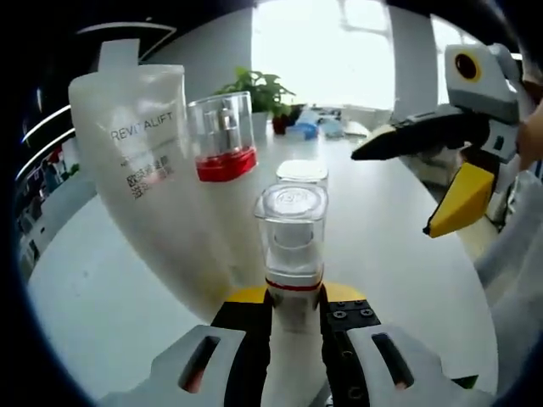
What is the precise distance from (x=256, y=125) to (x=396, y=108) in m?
1.826

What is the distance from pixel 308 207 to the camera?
0.067 m

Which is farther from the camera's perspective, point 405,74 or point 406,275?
point 405,74

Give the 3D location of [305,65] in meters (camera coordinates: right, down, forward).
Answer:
(0.172, -1.664, 1.607)

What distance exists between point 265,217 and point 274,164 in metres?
0.421

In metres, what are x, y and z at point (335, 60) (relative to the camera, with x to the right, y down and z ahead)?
(0.524, -1.711, 1.509)

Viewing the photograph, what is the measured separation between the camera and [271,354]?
0.109 meters

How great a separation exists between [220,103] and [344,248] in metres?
0.196

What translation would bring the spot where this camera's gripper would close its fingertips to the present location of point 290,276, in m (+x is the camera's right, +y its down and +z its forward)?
(0.003, -0.021, -0.050)

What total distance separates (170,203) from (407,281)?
0.707ft

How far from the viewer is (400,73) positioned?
1.349 m

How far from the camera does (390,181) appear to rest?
0.360 metres

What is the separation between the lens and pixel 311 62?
157.0cm

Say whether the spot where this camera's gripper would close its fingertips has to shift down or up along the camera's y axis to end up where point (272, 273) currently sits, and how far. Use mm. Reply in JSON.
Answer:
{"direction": "up", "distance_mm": 22}

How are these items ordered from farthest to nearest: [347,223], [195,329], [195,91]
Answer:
[195,91] > [347,223] > [195,329]

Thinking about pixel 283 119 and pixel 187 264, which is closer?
pixel 187 264

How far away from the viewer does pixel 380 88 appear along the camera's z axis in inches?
62.34

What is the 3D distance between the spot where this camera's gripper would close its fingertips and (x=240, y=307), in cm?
5.0

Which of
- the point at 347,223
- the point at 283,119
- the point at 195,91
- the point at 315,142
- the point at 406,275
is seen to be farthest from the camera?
the point at 195,91

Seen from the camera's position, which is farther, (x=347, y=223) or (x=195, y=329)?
(x=347, y=223)

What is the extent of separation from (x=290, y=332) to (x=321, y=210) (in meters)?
0.121

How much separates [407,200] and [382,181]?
83mm

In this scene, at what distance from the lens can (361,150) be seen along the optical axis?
5.55 inches

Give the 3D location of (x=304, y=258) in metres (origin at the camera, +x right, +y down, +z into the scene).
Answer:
(0.006, 0.020, 0.070)

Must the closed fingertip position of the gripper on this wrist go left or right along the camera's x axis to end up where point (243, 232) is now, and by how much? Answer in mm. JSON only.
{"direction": "left", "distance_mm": 27}

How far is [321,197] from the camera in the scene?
72 mm

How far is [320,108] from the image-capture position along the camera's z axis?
130.5 centimetres
